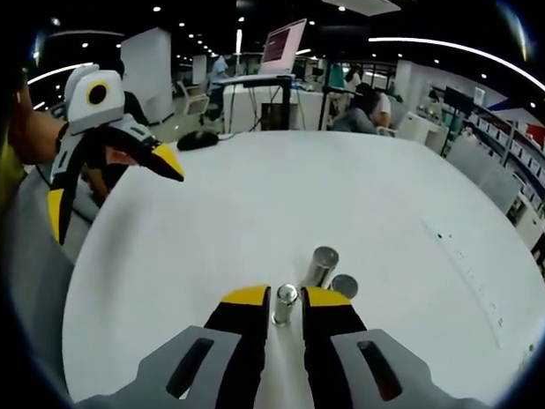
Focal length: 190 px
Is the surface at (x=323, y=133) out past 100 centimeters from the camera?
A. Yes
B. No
B. No
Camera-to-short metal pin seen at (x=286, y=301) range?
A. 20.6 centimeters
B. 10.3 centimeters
B. 10.3 centimeters
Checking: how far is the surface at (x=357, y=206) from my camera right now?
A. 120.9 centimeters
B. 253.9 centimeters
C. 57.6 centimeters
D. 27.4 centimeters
D. 27.4 centimeters
